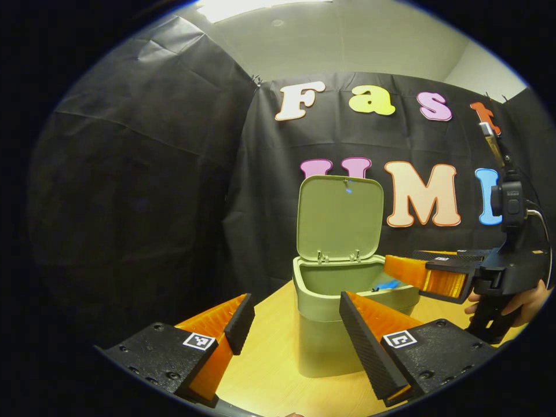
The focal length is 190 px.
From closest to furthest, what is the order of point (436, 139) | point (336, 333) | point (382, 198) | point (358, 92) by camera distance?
1. point (336, 333)
2. point (382, 198)
3. point (436, 139)
4. point (358, 92)

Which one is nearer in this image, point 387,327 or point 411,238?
point 387,327

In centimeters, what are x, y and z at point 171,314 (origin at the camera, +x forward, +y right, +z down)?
(46.0, -38.3, 40.8)

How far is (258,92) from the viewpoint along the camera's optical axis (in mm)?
912

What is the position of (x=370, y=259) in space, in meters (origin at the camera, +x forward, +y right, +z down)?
(0.361, 0.204, 0.131)

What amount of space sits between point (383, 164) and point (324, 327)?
68.9 centimetres

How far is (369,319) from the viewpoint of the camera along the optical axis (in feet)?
0.28

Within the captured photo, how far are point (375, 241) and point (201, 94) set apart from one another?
78.5 centimetres

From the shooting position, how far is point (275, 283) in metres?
0.89

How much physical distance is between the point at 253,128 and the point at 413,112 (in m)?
0.81

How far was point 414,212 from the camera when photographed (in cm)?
58.0

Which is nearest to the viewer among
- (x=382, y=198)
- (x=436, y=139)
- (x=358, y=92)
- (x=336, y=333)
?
(x=336, y=333)

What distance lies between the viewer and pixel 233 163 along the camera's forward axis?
842mm

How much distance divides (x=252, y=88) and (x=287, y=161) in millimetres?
598

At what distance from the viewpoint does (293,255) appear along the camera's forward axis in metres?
0.84

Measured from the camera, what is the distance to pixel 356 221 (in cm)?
35.9

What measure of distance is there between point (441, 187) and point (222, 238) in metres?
1.00

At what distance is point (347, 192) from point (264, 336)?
1.465ft

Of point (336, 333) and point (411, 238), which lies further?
point (411, 238)

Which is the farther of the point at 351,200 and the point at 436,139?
the point at 436,139

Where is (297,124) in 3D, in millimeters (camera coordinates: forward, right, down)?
(806, 84, -462)

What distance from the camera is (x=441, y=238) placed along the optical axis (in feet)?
1.71

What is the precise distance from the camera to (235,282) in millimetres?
883
